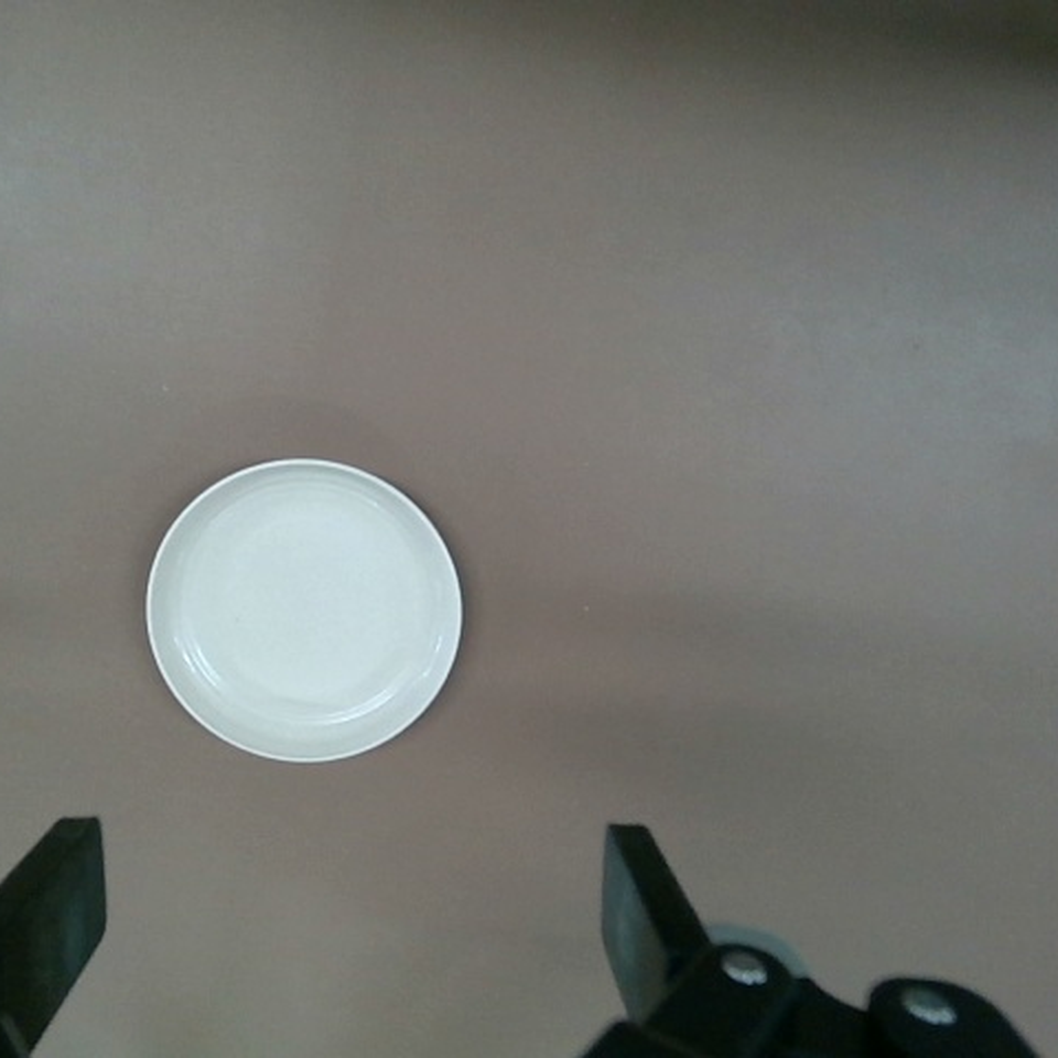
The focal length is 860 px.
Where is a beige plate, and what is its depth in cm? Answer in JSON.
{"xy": [307, 609], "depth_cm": 56.0}
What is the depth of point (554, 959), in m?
0.612
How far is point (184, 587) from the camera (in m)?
0.550
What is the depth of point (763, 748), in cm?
58.5
